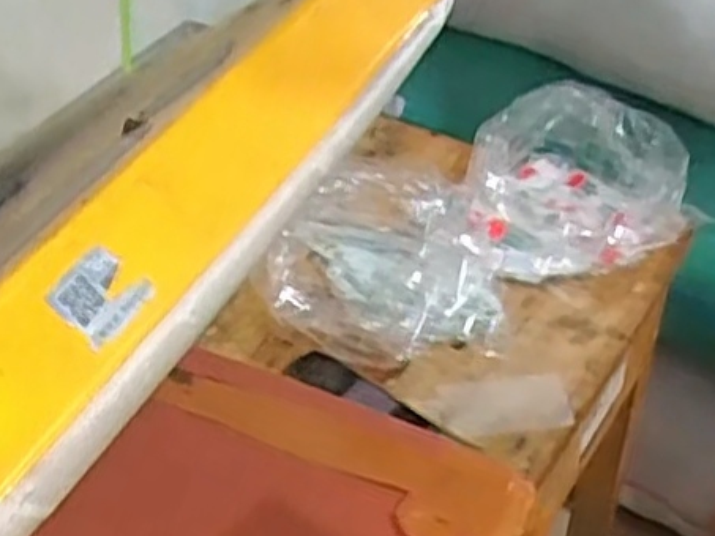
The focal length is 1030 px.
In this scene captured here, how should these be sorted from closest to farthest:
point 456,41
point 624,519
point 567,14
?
point 567,14
point 456,41
point 624,519

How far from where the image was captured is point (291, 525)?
526 mm

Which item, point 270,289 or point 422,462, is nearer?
point 422,462

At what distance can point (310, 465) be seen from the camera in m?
0.546

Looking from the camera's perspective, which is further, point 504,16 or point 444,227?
point 504,16

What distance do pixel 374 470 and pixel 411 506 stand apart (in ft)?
0.097

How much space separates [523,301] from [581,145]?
0.177 meters

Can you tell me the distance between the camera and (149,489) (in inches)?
21.30

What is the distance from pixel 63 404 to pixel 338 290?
0.592 meters

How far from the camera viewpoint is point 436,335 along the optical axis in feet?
2.538

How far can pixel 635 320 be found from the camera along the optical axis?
798 mm

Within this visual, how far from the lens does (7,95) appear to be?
96.0 centimetres

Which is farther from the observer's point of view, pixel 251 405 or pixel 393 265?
pixel 393 265

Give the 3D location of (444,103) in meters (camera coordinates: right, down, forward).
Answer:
(0.109, -0.207, 1.295)

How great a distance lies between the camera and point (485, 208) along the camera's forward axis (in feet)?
2.736

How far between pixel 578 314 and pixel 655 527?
78.4cm

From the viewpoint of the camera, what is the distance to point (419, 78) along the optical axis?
4.149 ft

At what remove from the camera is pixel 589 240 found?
83.6 centimetres

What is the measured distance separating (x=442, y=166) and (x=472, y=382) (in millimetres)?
284

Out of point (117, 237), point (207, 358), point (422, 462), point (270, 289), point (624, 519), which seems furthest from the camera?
point (624, 519)

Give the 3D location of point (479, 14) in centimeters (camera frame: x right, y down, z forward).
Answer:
(14.1, -29.4, 119.6)

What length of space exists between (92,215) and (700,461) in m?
1.186

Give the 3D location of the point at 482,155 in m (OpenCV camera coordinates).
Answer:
(0.102, -0.093, 0.845)
